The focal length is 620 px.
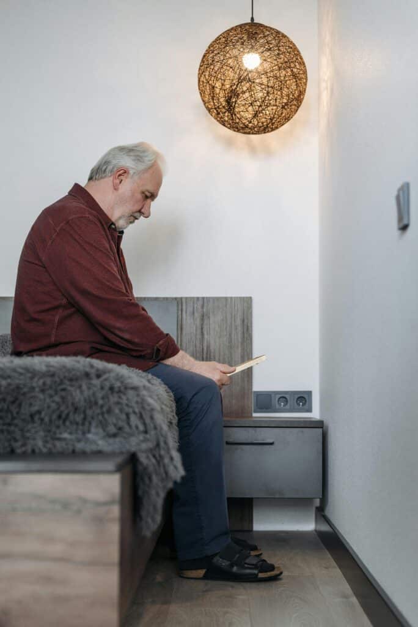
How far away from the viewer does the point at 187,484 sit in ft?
5.63

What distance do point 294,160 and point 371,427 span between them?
56.1 inches

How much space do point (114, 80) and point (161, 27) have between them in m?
0.31

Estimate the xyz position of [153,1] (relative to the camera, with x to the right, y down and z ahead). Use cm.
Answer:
(-24, -137, 274)

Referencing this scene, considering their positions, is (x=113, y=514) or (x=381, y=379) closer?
(x=113, y=514)

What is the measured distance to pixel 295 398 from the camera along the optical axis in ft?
8.34

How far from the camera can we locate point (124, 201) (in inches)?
78.9

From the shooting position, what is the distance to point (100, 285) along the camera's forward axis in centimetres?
162

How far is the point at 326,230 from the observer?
2.40 metres

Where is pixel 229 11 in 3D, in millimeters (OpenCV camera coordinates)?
(89, -1313, 2719)

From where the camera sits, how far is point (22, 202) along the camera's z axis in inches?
105

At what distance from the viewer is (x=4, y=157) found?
2.68 metres

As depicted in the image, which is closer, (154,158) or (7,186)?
(154,158)

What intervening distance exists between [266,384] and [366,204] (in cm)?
107

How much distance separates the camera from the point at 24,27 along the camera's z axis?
2.73 m

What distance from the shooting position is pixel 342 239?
6.73ft

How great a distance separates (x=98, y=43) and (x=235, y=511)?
2069 mm

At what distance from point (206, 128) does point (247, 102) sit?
297 millimetres

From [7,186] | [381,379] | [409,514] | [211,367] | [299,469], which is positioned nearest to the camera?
[409,514]

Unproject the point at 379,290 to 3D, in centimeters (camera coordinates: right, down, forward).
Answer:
(41, -6, 151)

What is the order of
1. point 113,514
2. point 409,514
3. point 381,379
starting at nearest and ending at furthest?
1. point 113,514
2. point 409,514
3. point 381,379

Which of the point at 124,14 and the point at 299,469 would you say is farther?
the point at 124,14

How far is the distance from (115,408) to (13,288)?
1.73 meters
